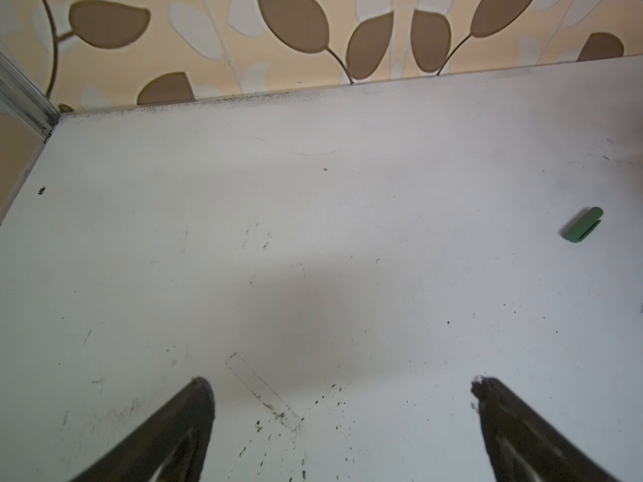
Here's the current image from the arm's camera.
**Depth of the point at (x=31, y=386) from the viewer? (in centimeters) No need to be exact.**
Roughly 27 centimeters.

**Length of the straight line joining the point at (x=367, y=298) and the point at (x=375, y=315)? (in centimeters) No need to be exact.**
Roughly 2 centimeters.

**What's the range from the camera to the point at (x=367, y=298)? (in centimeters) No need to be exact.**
Roughly 27 centimeters.

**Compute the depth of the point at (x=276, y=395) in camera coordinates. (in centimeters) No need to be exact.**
Roughly 24 centimeters.

